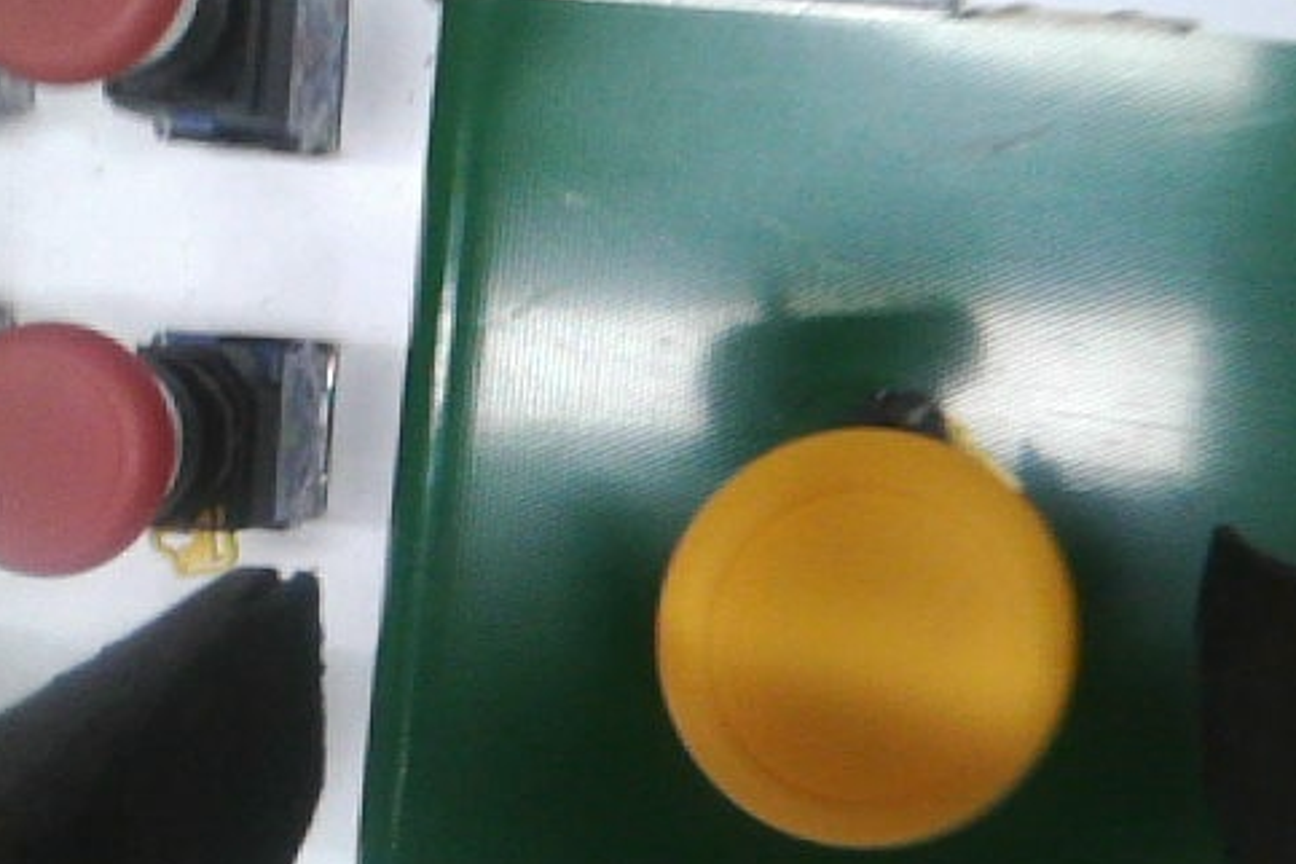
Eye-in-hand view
1. Suppose the frame were flipped horizontally; would the red button at pixel <49, 436> then be rightward of the yellow button at pixel <868, 634>?
Yes
2. Scanning the image column by column from right to left, which do you reach first, the red button at pixel <49, 436> or the yellow button at pixel <868, 634>?
The yellow button
3. Would the yellow button at pixel <868, 634> lead if the yellow button at pixel <868, 634> and the red button at pixel <49, 436> got reeled in toward the camera together?
Yes
4. Does a band rising from the image's bottom edge touch the red button at pixel <49, 436> before it touches the yellow button at pixel <868, 634>?
No
